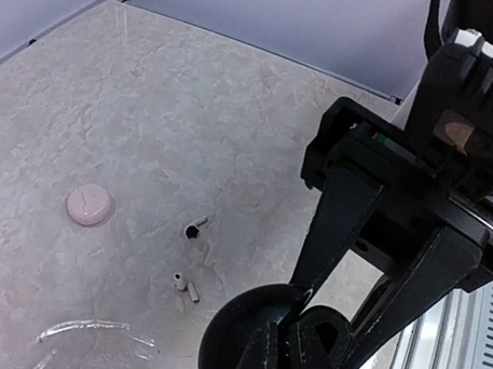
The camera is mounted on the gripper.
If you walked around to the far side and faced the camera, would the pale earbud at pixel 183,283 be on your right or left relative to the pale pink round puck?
left
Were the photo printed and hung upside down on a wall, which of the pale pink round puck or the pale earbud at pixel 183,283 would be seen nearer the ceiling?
the pale earbud
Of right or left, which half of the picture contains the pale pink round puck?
left
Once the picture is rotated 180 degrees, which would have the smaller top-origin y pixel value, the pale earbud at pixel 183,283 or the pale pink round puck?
the pale earbud
